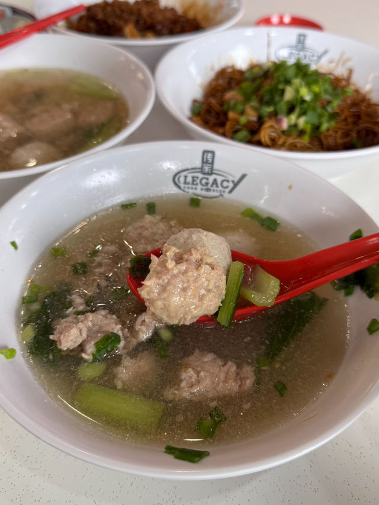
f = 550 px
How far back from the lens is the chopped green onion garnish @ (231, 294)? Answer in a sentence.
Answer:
The chopped green onion garnish @ (231, 294) has a depth from the camera of 22.1 centimeters.
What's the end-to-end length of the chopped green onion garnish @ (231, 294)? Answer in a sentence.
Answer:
The actual length of the chopped green onion garnish @ (231, 294) is close to 2.7 centimeters.
